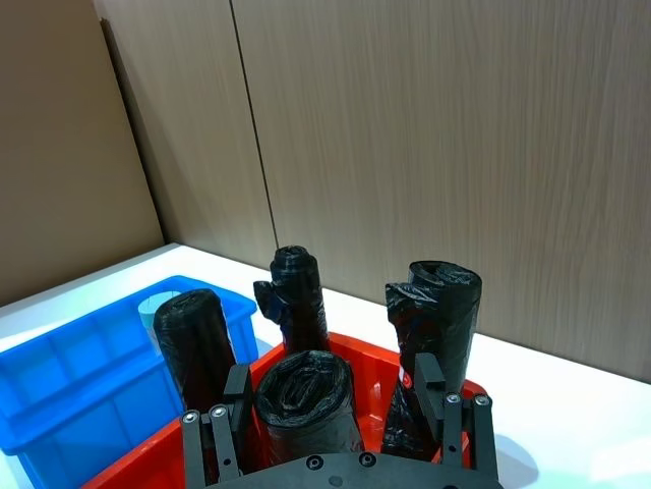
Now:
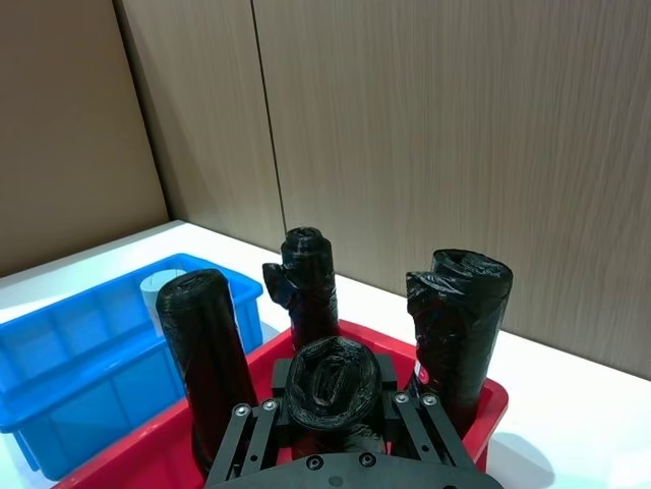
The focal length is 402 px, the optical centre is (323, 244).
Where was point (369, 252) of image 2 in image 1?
[359, 265]
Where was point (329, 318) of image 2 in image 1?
[318, 331]
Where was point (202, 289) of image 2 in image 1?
[196, 308]
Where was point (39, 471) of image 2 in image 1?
out of view
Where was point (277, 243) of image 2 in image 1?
[268, 262]
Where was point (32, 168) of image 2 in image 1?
[28, 198]
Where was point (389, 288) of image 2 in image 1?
[378, 300]
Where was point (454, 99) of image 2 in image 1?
[429, 118]
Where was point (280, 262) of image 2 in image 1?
[270, 279]
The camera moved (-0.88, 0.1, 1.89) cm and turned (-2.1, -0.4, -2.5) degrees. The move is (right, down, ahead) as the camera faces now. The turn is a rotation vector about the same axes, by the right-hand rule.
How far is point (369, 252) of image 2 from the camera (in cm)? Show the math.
Same point in image 1: (359, 265)
Lens distortion: small
With the camera's turn undone = (359, 265) rotated by (2.1, 0.4, 2.5) degrees = (361, 252)
Disparity in x = 361 - 369 = -8 px, too small to triangulate
Estimated depth ≈ 53.8 cm
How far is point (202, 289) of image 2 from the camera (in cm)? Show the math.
Same point in image 1: (196, 308)
Lens distortion: small
With the camera's turn undone = (196, 308) rotated by (2.1, 0.4, 2.5) degrees = (197, 287)
Disparity in x = 197 - 202 = -5 px, too small to triangulate
Estimated depth ≈ 22.9 cm
